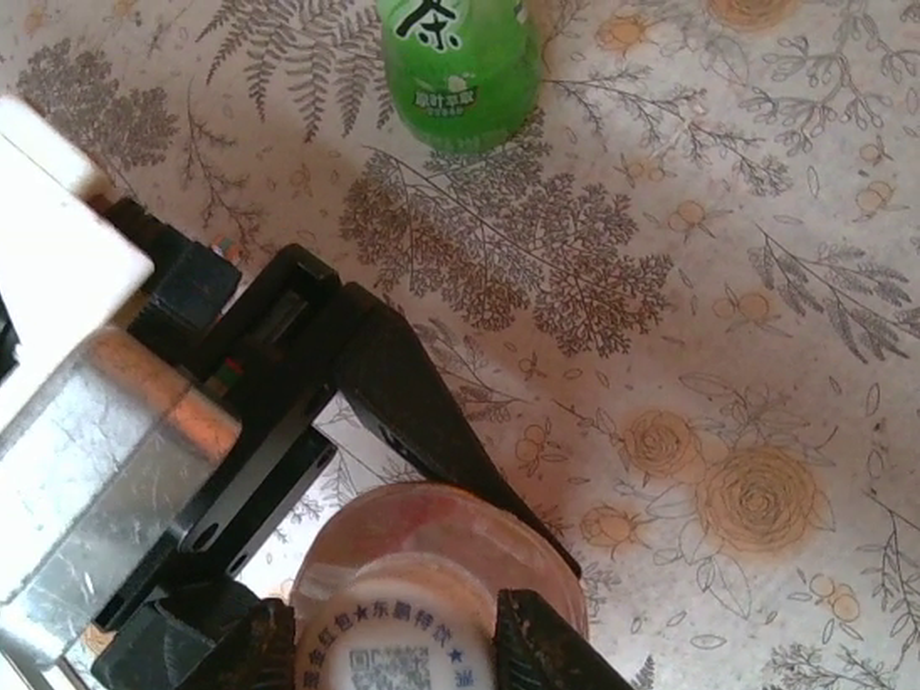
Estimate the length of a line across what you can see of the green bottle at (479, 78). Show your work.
True size: about 6.4 cm
Edges: (386, 78), (539, 78)
Size in the image = 539 - 386 = 153 px
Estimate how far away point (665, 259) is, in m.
0.273
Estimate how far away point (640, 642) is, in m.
0.253
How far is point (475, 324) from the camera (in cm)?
28.9
